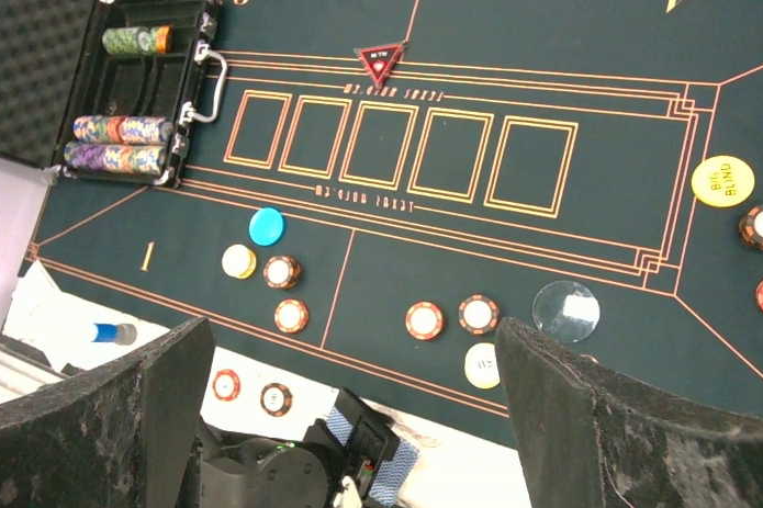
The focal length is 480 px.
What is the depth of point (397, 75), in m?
0.598
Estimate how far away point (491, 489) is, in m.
0.484
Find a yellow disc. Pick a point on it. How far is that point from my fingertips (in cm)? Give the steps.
Where the fingertips would meet: pixel (356, 326), depth ≈ 14.9 cm
Yellow disc: pixel (724, 176), depth ≈ 45.6 cm
Ahead = object depth - fingertip depth = 45.6 - 14.9 = 30.7 cm
Right of the fingertips ≈ 34.5 cm
Down from the fingertips ≈ -10.6 cm
Total distance = √(ahead² + right² + down²) = √(30.7² + 34.5² + (-10.6)²) = 47.4 cm
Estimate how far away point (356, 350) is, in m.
0.556
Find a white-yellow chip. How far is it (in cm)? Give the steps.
Pixel: (481, 370)
Opposite edges: (477, 344), (484, 388)
Span in pixels = √((484 - 477)² + (388 - 344)²) = 45 px
Real span ≈ 4.6 cm
Distance from the camera = focal length × real span / span in pixels = 480 × 4.6 / 45 = 49.1 cm
